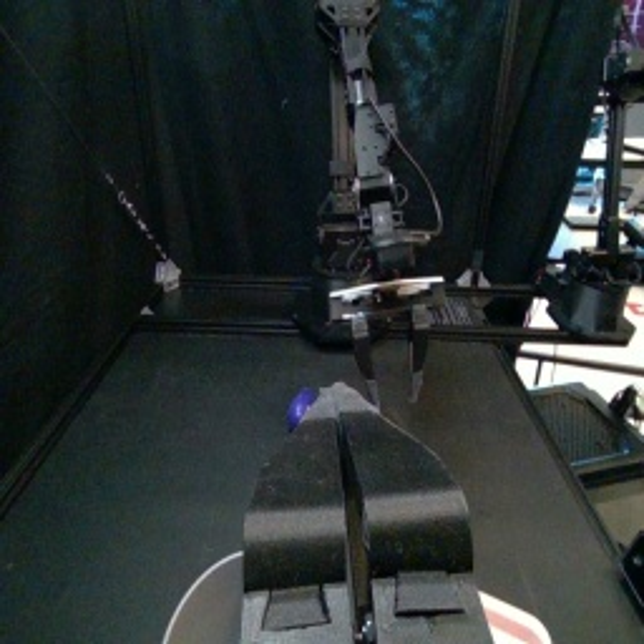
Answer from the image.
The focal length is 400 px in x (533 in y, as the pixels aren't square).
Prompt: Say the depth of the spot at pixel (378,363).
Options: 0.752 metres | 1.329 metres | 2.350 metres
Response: 0.752 metres

